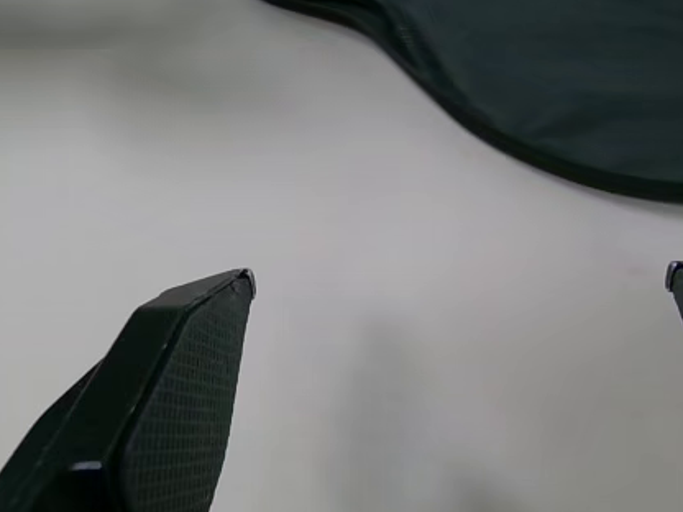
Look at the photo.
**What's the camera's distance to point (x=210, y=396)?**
around 8.4 centimeters

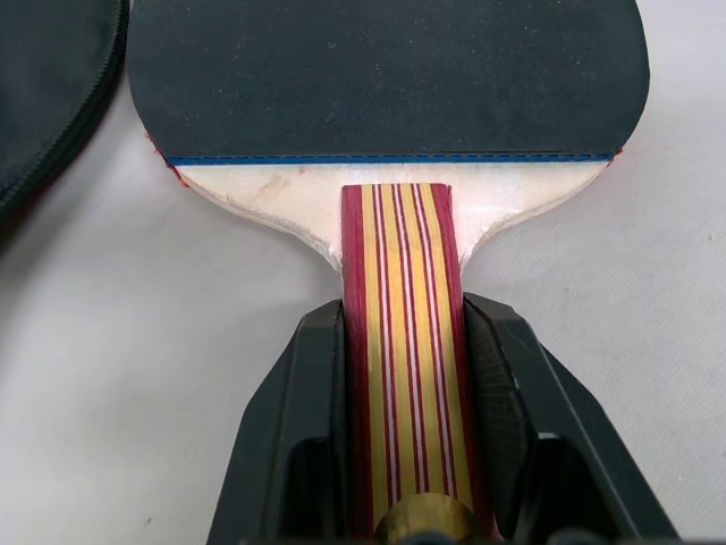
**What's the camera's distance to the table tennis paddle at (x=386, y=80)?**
around 11.9 centimeters

